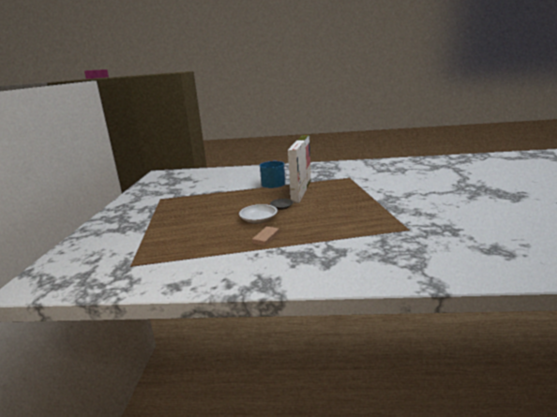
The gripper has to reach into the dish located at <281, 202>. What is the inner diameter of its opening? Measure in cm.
4.9
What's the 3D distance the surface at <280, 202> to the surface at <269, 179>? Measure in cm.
11.9
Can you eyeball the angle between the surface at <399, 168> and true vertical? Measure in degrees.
90
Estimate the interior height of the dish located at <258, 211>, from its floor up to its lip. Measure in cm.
1.1
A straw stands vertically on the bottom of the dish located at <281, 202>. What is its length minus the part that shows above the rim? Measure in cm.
0.8
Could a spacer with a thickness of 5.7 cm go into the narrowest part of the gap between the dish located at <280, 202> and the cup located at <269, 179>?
yes
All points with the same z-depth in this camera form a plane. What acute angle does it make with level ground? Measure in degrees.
68
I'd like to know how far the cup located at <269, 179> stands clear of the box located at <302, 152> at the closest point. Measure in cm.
4.4
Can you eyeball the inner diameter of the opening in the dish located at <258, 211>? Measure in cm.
7.2
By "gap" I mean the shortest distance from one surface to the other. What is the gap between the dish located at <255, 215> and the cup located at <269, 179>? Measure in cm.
14.6
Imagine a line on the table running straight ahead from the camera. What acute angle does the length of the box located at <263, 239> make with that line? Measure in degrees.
28
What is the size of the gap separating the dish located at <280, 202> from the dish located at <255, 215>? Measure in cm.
0.7
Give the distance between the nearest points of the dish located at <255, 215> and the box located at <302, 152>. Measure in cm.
6.1
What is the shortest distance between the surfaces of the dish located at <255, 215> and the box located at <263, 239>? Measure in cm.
2.8
